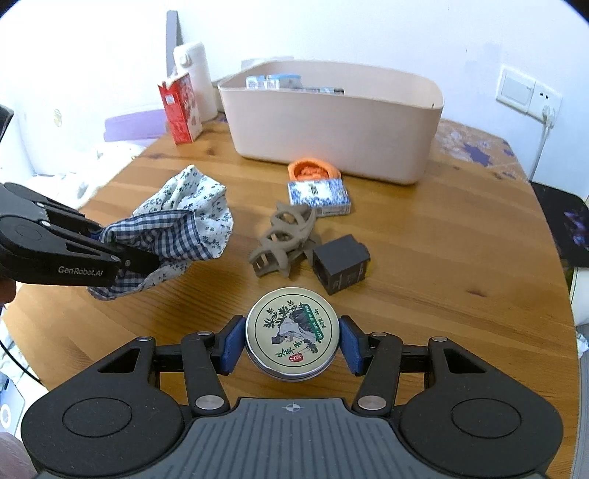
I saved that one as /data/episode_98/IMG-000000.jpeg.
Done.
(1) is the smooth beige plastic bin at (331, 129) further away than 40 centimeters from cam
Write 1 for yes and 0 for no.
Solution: 0
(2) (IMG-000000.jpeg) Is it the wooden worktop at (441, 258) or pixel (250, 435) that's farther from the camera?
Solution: the wooden worktop at (441, 258)
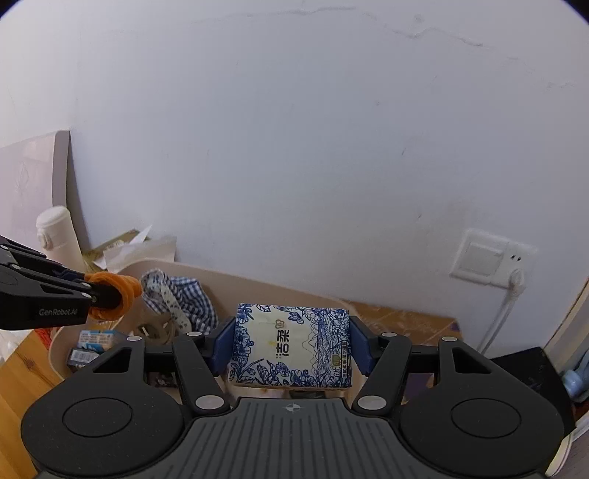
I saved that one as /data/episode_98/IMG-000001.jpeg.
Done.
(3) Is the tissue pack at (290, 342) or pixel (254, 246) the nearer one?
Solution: the tissue pack at (290, 342)
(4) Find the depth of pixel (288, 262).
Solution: 42.5 centimeters
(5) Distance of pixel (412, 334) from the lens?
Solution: 38.6 centimeters
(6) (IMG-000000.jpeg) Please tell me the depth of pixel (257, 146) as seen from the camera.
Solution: 33.0 centimeters
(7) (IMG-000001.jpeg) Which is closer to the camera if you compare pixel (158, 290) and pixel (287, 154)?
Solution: pixel (158, 290)
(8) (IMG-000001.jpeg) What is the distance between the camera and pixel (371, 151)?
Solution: 32.4 centimeters
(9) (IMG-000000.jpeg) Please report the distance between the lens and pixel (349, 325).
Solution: 11.4 centimeters
